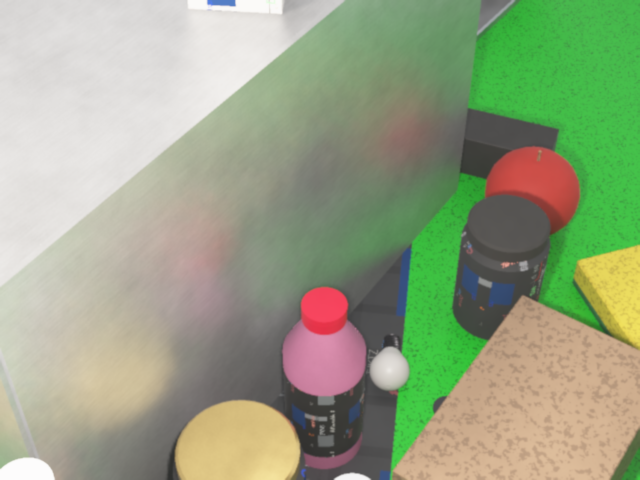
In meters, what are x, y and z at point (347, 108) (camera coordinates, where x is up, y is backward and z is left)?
(0.089, -0.705, -0.019)

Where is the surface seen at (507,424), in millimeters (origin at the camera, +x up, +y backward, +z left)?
(-125, -704, -127)

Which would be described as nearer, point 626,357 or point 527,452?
point 527,452

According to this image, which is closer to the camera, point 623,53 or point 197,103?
point 197,103

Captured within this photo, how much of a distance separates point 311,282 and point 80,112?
26.5 centimetres

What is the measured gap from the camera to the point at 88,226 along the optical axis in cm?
51.3

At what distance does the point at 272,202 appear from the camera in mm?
669

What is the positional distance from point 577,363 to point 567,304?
0.474ft

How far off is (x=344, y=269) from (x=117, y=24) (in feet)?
0.939

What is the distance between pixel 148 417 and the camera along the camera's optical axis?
0.647 m

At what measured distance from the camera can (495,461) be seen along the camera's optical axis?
68.4cm

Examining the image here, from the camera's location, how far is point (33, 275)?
19.39 inches

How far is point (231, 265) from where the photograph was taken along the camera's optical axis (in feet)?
2.156

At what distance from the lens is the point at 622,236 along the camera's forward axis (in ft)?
3.067

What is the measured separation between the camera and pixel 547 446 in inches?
27.24

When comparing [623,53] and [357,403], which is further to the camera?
[623,53]

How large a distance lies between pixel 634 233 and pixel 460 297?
0.205 m
